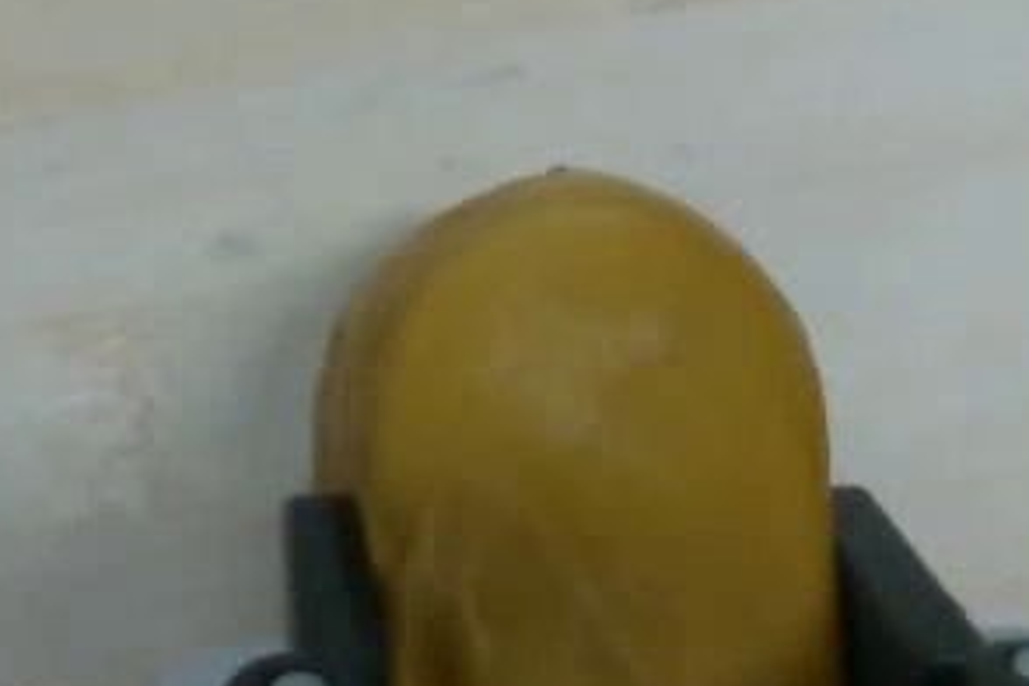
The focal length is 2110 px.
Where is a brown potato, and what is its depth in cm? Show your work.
Location: (607, 505)
Edges: (375, 570), (832, 541)
Size in the image = √((832 − 375)² + (570 − 541)²) = 458 px
Real size ≈ 3.8 cm
Depth = focal length × real size / size in the image = 2110 × 3.8 / 458 = 17.5 cm
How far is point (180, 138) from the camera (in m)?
0.248
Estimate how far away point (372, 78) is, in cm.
24.9
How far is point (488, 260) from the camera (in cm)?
18.8
